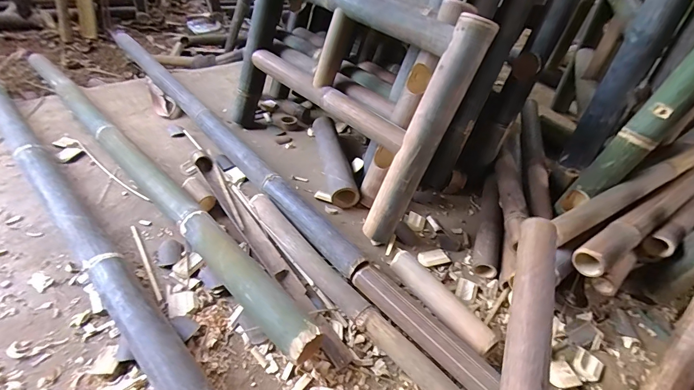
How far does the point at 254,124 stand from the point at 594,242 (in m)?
0.961

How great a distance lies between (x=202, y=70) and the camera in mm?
1438

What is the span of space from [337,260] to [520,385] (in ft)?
1.268

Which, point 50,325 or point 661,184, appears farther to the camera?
point 661,184

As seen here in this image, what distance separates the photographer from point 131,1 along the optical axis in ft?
6.575

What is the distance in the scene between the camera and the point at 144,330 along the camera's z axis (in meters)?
0.571

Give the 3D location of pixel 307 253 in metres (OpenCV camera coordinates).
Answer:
(-0.082, 0.121, 0.722)

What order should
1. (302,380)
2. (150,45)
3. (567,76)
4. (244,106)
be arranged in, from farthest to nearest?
(150,45) > (567,76) > (244,106) > (302,380)

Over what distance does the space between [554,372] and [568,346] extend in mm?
75

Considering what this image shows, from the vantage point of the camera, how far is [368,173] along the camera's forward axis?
889 millimetres

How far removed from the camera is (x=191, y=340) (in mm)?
618

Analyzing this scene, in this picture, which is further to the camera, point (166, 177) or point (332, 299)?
point (166, 177)

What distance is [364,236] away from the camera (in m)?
0.855

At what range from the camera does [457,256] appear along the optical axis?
829 mm

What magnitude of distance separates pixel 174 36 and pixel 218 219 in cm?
169.2

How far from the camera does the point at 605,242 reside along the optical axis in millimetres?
680

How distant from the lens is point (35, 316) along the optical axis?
62.7cm

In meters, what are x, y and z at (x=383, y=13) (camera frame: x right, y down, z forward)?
(0.076, -0.381, 0.738)

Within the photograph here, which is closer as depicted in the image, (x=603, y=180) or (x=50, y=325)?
(x=50, y=325)

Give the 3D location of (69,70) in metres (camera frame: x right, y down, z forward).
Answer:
(-1.283, -0.577, 1.623)

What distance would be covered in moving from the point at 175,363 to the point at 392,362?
361mm

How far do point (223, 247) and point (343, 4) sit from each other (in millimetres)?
594

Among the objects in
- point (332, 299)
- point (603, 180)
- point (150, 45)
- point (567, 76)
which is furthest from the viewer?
point (150, 45)
